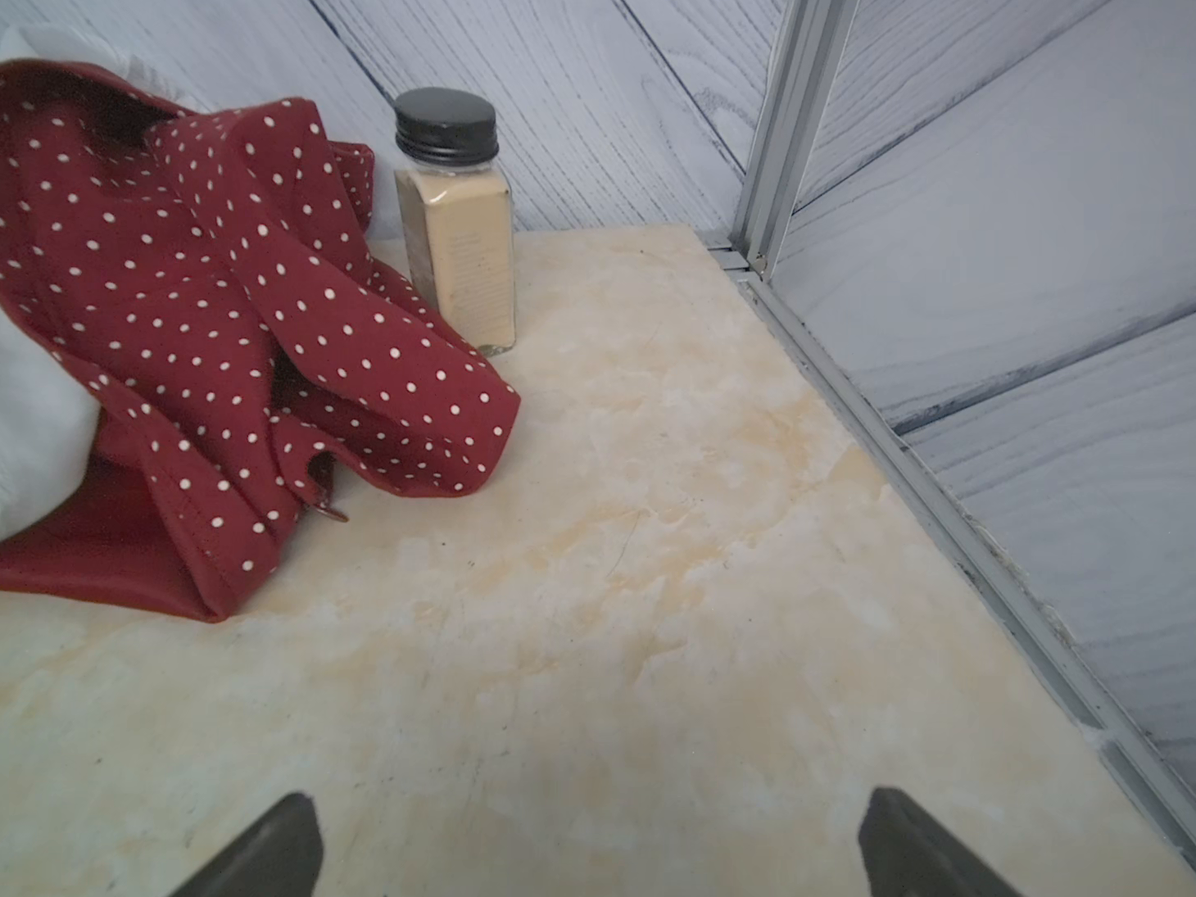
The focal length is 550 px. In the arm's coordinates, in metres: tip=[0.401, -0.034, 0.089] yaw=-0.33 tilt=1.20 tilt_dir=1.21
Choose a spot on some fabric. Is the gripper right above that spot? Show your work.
Fabric: at (166, 242)
Spot straight below the gripper: (581, 871)
Offset right in the picture ≈ -0.163 m
Offset up in the picture ≈ 0.166 m
Picture right, in the arm's axes = (cos(yaw), sin(yaw)) = (cos(-0.33), sin(-0.33)) = (0.946, -0.324)
Picture up, in the arm's axes = (-sin(yaw), cos(yaw)) = (0.324, 0.946)
Move = offset right × picture right + offset up × picture up = -0.163 × (0.946, -0.324) + 0.166 × (0.324, 0.946) = (-0.100, 0.210) m
New position = tip + move = (0.401, -0.034) + (-0.100, 0.210) = (0.301, 0.176) m
Length of the move = √((-0.100)² + 0.210²) = 0.233 m
Lined up (within 0.02 m)? 0.233 ≥ 0.02, so no
